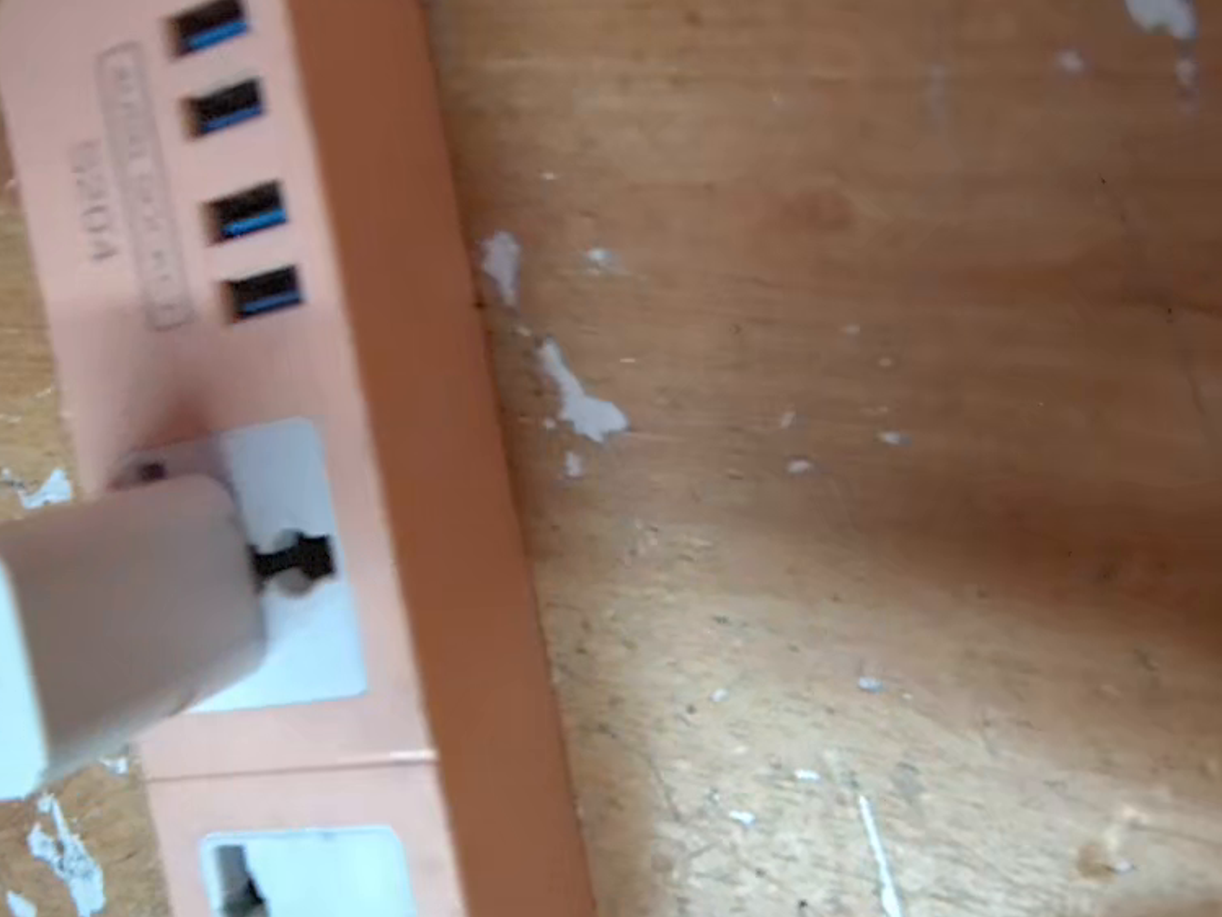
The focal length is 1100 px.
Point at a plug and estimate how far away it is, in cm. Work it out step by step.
Position in the image: (23, 640)
Opposite edges: (25, 517), (91, 759)
Size in the image = √((91 - 25)² + (759 - 517)²) = 251 px
Physical size ≈ 2.5 cm
Depth = focal length · physical size / size in the image = 1100 · 2.5 / 251 = 11.0 cm
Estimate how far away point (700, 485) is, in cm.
15.2
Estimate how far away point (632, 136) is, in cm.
15.0
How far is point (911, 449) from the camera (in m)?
0.142
